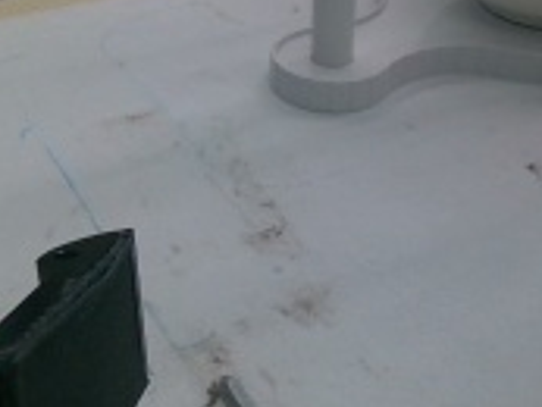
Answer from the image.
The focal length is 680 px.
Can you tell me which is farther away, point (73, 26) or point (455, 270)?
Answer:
Point (73, 26)
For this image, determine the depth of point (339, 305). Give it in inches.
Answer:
8.8 inches
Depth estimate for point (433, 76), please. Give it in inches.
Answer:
13.4 inches
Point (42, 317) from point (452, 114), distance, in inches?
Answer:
10.5 inches
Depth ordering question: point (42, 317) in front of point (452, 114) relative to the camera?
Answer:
Yes
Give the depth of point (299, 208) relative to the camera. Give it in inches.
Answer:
10.3 inches
